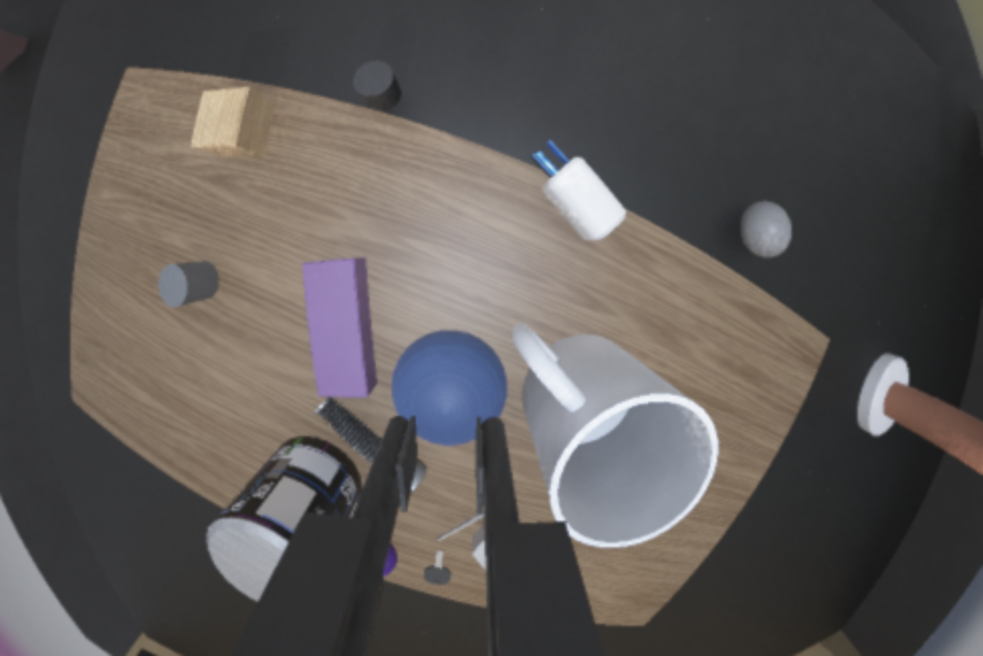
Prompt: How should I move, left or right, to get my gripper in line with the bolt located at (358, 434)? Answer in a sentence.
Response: The bolt located at (358, 434) lies to the gripper's left.

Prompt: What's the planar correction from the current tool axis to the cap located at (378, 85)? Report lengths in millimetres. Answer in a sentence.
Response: The end effector points straight at the cap located at (378, 85) after shifting 43 mm to the left and 174 mm up.

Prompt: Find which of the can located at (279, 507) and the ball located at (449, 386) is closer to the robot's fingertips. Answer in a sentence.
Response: Given the can located at (279, 507) and the ball located at (449, 386), the closer one to the gripper is the ball.

